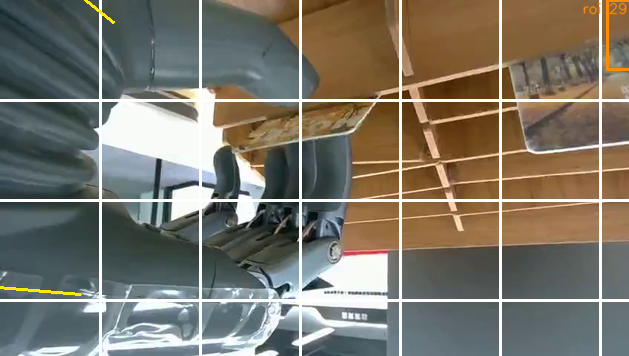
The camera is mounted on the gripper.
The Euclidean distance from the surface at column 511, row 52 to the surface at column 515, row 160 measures 8 cm.
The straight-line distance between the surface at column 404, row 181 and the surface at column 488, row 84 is 8 cm.
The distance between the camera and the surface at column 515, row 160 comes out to 17 cm.
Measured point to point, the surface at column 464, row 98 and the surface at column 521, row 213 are 12 cm apart.
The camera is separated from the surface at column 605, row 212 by 19 cm.
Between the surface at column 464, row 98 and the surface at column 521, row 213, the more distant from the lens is the surface at column 521, row 213.
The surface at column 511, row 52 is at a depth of 11 cm.
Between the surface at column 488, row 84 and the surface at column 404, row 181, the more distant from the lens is the surface at column 404, row 181.
